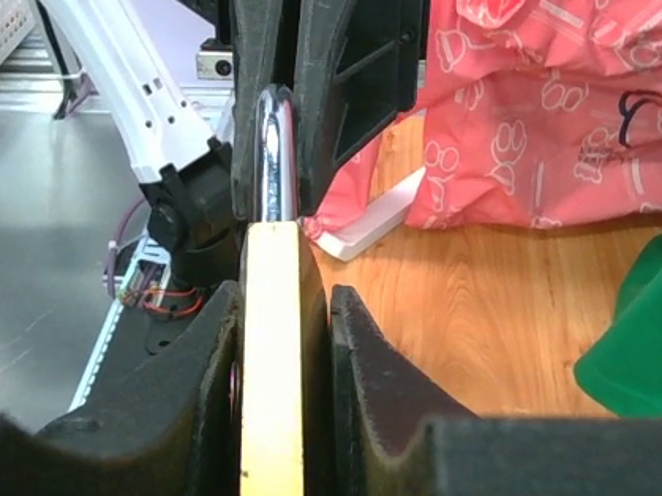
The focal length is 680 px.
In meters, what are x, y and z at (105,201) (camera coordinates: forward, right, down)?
(0.736, -0.246, -0.051)

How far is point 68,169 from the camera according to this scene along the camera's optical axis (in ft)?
2.543

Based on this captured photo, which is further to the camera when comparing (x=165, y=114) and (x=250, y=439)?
(x=165, y=114)

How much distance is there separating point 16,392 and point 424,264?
381 mm

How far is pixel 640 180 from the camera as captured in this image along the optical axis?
2.096 feet

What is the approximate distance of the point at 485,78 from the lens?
54.1 cm

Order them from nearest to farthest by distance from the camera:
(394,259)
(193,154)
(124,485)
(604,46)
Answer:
(124,485) < (604,46) < (193,154) < (394,259)

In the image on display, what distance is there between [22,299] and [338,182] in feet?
1.055

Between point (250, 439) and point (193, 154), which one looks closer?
point (250, 439)

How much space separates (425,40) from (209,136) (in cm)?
35.1

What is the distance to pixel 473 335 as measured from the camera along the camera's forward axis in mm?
601

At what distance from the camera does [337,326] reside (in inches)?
4.59

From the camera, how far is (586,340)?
0.592m

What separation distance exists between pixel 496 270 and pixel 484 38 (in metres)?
0.242

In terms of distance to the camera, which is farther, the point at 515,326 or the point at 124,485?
the point at 515,326

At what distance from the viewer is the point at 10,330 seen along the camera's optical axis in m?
0.624

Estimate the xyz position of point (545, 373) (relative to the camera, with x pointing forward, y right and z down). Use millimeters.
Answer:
(574, 179, 104)

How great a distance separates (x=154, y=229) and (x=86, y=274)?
0.136 meters

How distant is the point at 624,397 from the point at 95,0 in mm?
442

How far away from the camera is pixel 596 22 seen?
48.6 centimetres

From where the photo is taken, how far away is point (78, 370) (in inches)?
23.44

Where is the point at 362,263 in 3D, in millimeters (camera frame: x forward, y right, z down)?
(664, 30, 14)

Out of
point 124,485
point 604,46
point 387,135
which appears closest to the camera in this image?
point 124,485
